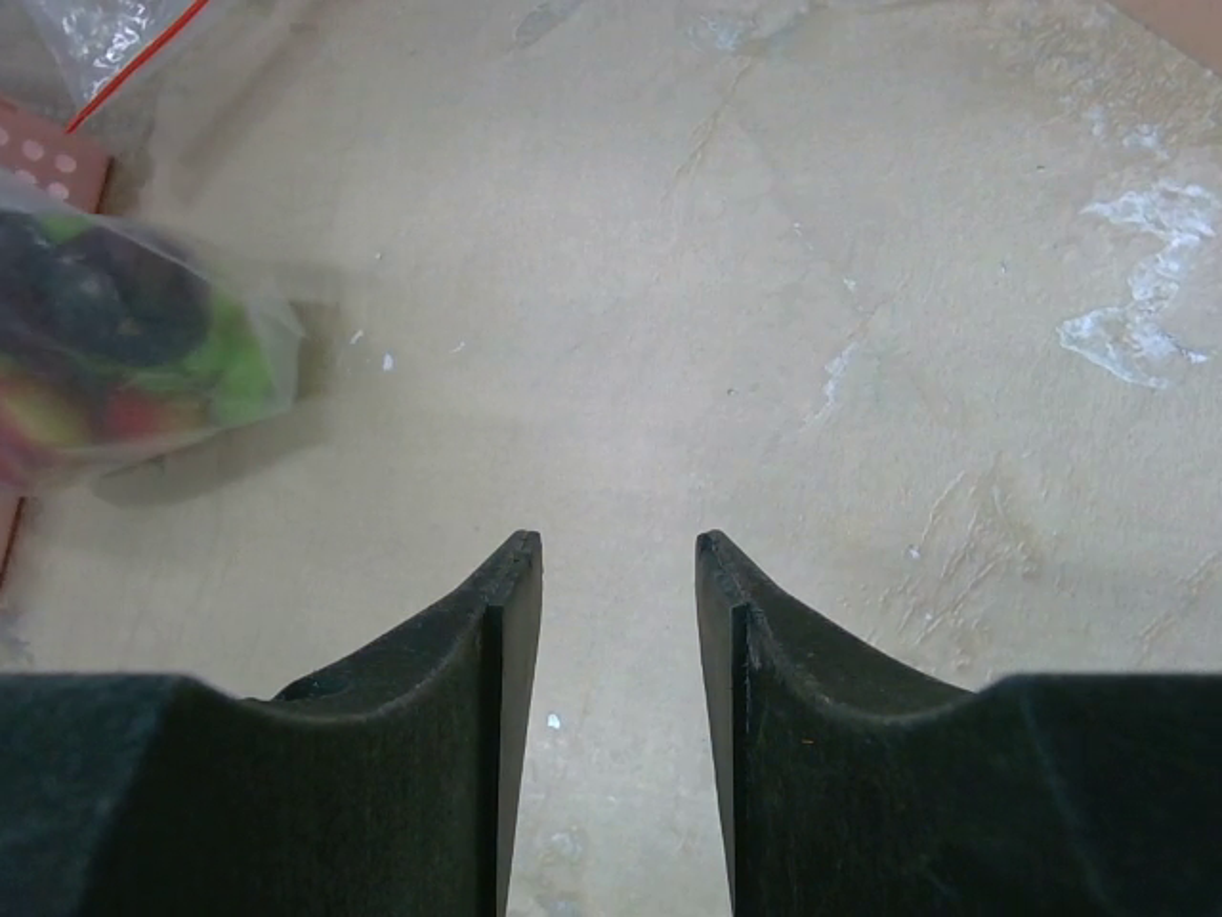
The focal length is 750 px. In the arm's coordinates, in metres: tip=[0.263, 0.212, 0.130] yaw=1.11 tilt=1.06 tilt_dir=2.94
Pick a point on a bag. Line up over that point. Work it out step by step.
Bag: at (138, 348)
Spot straight below the gripper: (765, 549)
Gap right in the picture: about -0.216 m
Gap up in the picture: about 0.076 m
Picture right, in the arm's axes = (cos(yaw), sin(yaw)) = (cos(1.11), sin(1.11)) = (0.445, 0.896)
Picture up, in the arm's axes = (-sin(yaw), cos(yaw)) = (-0.896, 0.445)
Move = gap right * picture right + gap up * picture up = -0.216 * (0.445, 0.896) + 0.076 * (-0.896, 0.445) = (-0.164, -0.160) m
Target = tip + move = (0.263, 0.212) + (-0.164, -0.160) = (0.099, 0.052) m
Distance to move = sqrt((-0.164)^2 + (-0.160)^2) = 0.229 m
Lined up before moving (within 0.02 m)? 0.229 >= 0.02, so no
